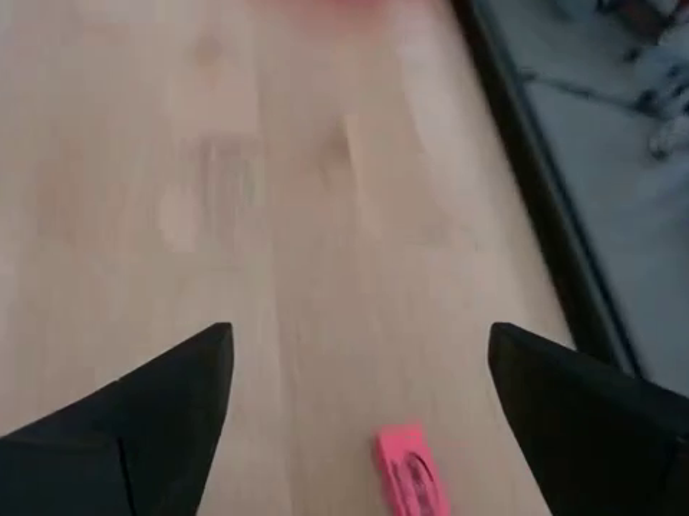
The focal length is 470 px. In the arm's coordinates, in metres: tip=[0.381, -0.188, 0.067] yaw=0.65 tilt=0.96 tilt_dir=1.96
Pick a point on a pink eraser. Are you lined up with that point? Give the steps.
Pink eraser: pixel (414, 488)
Where the gripper would land if lowered vertically: (273, 412)
Offset right in the picture ≈ 0.052 m
Offset up in the picture ≈ -0.024 m
Picture right, in the arm's axes = (cos(yaw), sin(yaw)) = (cos(0.65), sin(0.65)) = (0.796, 0.605)
Picture up, in the arm's axes = (-sin(yaw), cos(yaw)) = (-0.605, 0.796)
Move = offset right × picture right + offset up × picture up = 0.052 × (0.796, 0.605) + (-0.024) × (-0.605, 0.796) = (0.056, 0.012) m
New position = tip + move = (0.381, -0.188) + (0.056, 0.012) = (0.437, -0.176) m
Length of the move = √(0.056² + 0.012²) = 0.057 m
Lined up (within 0.02 m)? 0.057 ≥ 0.02, so no
